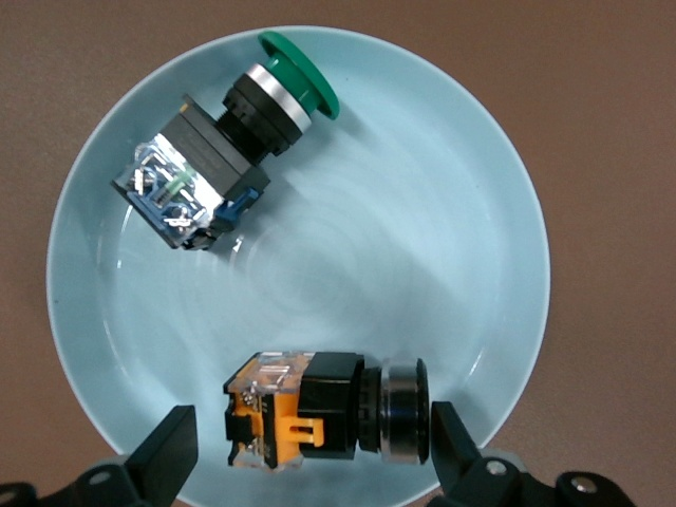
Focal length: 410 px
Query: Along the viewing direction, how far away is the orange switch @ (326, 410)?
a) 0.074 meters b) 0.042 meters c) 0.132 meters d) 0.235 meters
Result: c)
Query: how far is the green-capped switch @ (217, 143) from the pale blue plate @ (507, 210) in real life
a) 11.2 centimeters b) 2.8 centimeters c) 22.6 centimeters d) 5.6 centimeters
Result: a)
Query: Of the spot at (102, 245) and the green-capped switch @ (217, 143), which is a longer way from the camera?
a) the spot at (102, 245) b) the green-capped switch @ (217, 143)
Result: a)
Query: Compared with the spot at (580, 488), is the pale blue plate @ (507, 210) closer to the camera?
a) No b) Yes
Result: a)
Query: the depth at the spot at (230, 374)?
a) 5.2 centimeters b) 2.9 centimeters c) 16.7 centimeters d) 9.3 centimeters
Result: c)
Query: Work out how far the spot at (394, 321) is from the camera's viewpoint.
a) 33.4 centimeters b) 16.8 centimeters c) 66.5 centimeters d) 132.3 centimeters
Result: b)
